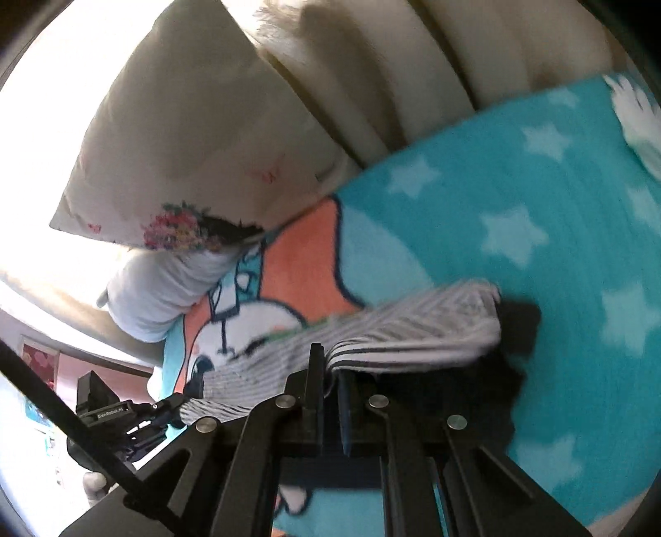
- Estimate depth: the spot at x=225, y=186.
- 22.2 cm.
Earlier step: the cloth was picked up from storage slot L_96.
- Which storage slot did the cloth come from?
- The cloth came from storage slot L_96.
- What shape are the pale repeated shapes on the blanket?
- Five-pointed stars
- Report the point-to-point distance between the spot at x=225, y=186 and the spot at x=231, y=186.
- 0.5 cm.
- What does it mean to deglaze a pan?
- Loosening browned bits with liquid
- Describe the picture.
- A black gripper holds a striped grey and white cloth above a turquoise cartoon blanket, with a pale cushion with a floral design nearby.
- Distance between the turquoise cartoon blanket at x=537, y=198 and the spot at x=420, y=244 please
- 11.8 cm.
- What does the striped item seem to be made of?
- It seems to be made of soft fabric.
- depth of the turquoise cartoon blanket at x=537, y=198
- 14.8 cm.
